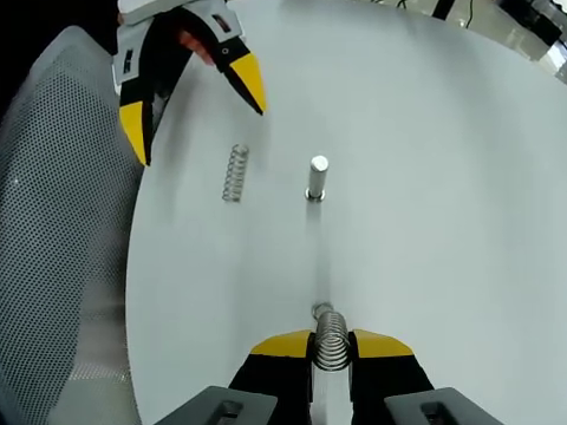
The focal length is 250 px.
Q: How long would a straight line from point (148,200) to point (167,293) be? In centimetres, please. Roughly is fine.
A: 9 centimetres
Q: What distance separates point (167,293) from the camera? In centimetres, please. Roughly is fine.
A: 20 centimetres
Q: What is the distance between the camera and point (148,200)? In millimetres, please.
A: 227 millimetres
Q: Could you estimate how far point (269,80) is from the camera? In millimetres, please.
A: 262 millimetres
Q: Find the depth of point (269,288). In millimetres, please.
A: 193 millimetres
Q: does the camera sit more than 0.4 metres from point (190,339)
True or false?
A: false
